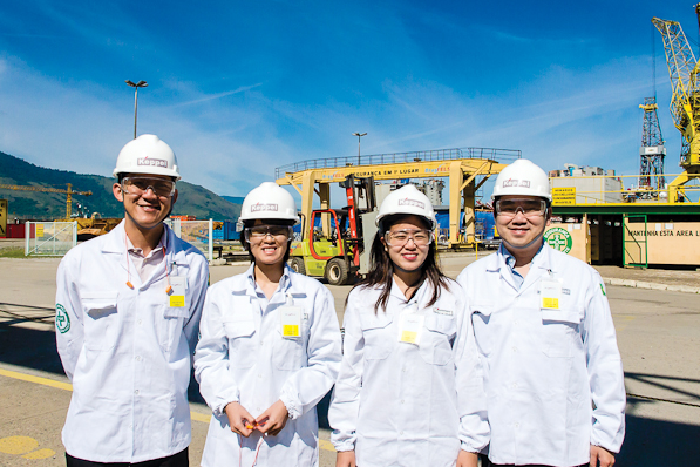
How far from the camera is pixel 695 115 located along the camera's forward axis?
39376 mm

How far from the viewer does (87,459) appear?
89.3 inches

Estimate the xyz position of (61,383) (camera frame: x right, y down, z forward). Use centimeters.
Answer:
(-323, 167, 602)

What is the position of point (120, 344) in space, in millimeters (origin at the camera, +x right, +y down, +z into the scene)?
(-998, 480, 2325)

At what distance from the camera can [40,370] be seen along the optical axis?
6528mm

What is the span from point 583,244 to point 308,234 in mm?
12597

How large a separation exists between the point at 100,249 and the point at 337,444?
136 centimetres

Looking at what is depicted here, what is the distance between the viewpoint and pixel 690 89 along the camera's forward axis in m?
41.0

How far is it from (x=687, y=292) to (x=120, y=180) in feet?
54.1

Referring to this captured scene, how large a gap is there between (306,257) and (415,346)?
16.4 metres

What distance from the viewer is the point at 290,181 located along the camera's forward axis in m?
43.8

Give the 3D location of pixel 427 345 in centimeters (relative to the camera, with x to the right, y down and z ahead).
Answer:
(33, 48, 229)

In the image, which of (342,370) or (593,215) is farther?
(593,215)

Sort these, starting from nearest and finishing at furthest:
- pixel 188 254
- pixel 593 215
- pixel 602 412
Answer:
pixel 602 412 → pixel 188 254 → pixel 593 215

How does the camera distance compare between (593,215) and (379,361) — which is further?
(593,215)

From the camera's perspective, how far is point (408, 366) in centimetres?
230

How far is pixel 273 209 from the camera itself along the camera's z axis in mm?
2525

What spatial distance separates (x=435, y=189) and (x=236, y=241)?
17990 mm

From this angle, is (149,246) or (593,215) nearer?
(149,246)

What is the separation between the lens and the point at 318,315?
2.46 m

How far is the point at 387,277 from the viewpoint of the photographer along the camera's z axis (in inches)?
95.9

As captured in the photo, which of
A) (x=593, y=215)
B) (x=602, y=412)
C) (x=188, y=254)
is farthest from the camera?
(x=593, y=215)

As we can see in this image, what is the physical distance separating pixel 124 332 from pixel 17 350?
6535 millimetres
